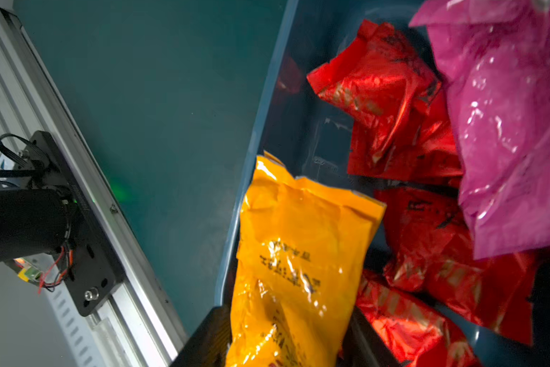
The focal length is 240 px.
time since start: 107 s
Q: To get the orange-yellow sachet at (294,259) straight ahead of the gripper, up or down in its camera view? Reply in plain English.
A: Going by the hand-eye camera, the hand must shift toward the orange-yellow sachet at (294,259) up.
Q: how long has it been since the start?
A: 107 seconds
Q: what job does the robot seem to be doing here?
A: it seems to be moving shiny packets into or out of a blue bin.
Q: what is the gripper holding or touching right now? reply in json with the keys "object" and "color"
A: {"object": "sachet", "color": "orange-yellow"}
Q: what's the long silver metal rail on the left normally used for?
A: building frames and mounting parts
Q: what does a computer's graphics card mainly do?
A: renders images for the display
